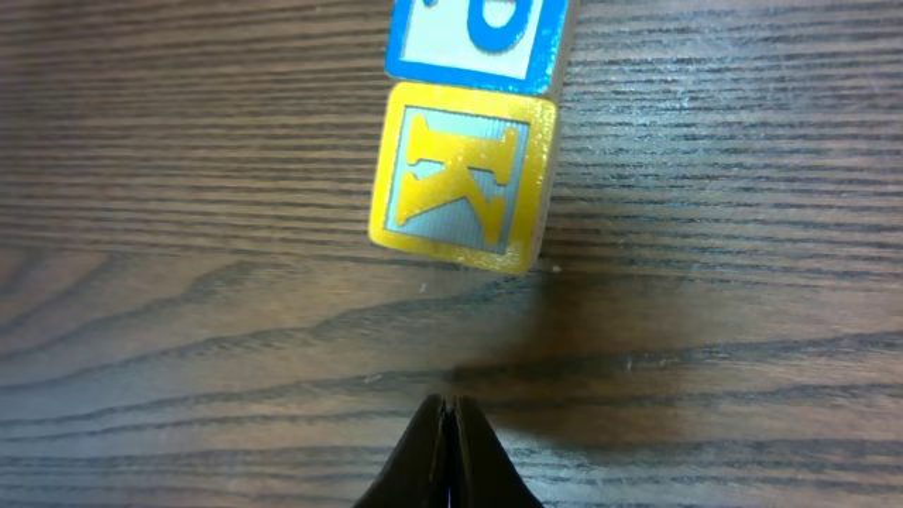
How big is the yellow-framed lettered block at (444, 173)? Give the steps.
Physical size ≈ 3.1 cm
Edges: (379, 164), (549, 189)
Apparent size = √((549 − 379)² + (189 − 164)²) = 172 px
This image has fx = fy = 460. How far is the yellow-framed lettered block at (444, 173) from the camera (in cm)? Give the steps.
Distance = focal length × physical size ÷ apparent size = 460 × 3.1 ÷ 172 = 8.3 cm
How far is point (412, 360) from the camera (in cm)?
11.7
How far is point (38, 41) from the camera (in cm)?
14.1
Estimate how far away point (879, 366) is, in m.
0.091
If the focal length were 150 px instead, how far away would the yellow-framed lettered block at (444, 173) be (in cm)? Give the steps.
Distance = focal length × physical size ÷ apparent size = 150 × 3.1 ÷ 172 = 2.7 cm
